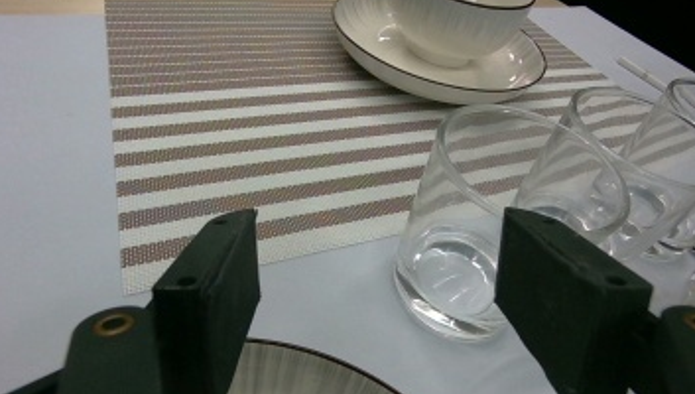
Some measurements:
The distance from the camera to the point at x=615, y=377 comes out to 7.2 centimetres.
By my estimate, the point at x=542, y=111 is 36.5 centimetres from the camera.
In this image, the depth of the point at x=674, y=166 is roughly 22.0 centimetres.
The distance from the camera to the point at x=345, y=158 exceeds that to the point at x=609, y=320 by 20.5 centimetres.
